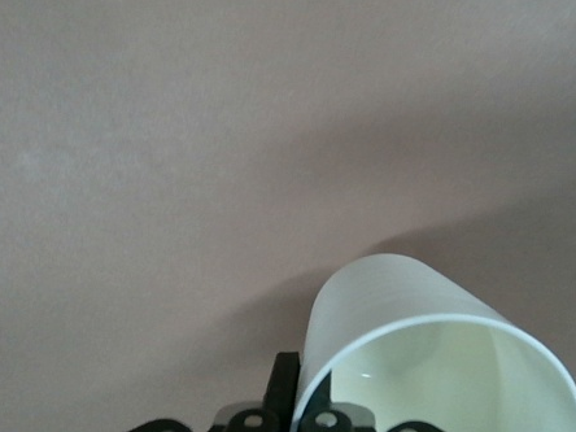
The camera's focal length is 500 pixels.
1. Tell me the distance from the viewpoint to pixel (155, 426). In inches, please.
5 in
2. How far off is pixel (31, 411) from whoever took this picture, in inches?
10 in
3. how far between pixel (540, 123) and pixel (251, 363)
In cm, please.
17 cm
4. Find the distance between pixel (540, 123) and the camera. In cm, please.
22 cm
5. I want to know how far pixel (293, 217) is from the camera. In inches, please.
9 in
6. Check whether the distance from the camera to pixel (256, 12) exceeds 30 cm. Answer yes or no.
no
